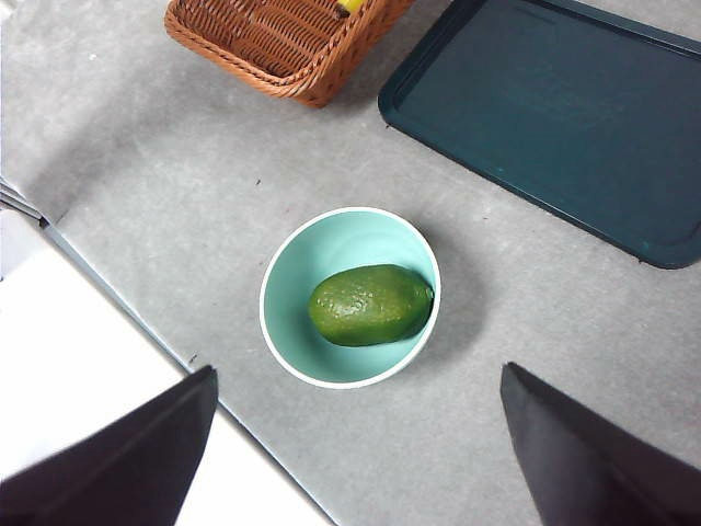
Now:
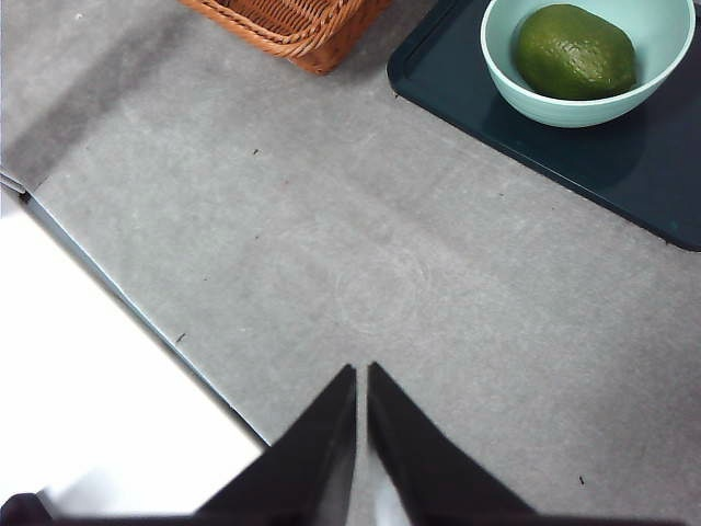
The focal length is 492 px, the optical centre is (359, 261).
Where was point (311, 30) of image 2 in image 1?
[305, 71]
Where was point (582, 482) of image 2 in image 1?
hidden
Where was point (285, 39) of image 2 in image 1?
[281, 81]
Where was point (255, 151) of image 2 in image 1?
[258, 182]
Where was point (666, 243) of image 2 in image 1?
[639, 262]
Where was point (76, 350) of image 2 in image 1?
[98, 372]
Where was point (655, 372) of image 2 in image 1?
[629, 384]
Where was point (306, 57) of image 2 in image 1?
[301, 95]
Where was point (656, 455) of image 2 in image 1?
hidden
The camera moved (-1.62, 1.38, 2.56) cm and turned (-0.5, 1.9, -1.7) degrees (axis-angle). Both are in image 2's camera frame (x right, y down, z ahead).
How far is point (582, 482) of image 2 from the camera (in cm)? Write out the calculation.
Match in image 1: hidden, so can't triangulate
Depth by eye ≈ 26.8 cm
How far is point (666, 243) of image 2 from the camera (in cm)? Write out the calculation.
Match in image 1: (639, 262)
Lens distortion: small
Corrected for the turn = (639, 262) rotated by (0.5, -1.9, 1.7) degrees = (618, 266)
Disparity in x = 618 - 666 = -48 px
Pixels from centre = 618 - 359 = 259 px
Depth = (focal length × move right - pixels from centre × move ahead) / disparity = (492 × (-1.62) - 259 × 2.56) / (-48) = (-797.04 - 663.04) / (-48) = -1460.08 / (-48) = 30.4 cm
